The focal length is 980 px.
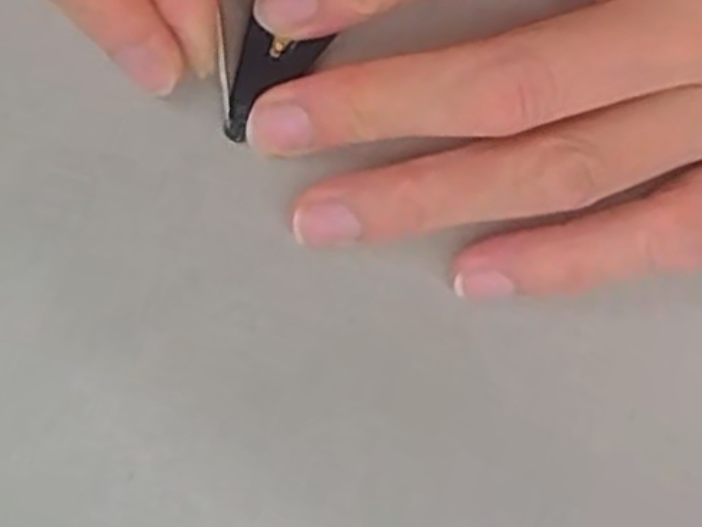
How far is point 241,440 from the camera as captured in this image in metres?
0.195

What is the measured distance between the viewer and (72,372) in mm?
193

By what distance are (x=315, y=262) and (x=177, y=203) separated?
0.031 meters

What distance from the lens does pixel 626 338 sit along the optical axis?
20.3 centimetres

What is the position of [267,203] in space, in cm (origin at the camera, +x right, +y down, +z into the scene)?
(-1.8, -1.3, 20.1)

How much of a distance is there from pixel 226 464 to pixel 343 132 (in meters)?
0.068

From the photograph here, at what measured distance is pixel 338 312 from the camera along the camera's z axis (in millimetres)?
200

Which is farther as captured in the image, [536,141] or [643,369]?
[643,369]

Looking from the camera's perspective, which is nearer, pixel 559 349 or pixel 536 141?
pixel 536 141

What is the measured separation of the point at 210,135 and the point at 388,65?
42 millimetres

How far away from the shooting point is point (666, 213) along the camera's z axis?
7.34 inches

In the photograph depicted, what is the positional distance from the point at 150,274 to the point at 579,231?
0.085 meters

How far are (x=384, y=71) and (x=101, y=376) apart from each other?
0.267ft

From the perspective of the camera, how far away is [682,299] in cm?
20.4

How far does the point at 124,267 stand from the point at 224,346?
0.026m

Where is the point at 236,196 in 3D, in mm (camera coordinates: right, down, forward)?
(-24, -14, 201)

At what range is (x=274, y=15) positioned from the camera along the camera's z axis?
19.3 cm

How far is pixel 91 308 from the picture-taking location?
0.194m

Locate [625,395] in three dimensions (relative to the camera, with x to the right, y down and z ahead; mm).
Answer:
(54, 25, 203)

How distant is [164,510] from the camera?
0.193m
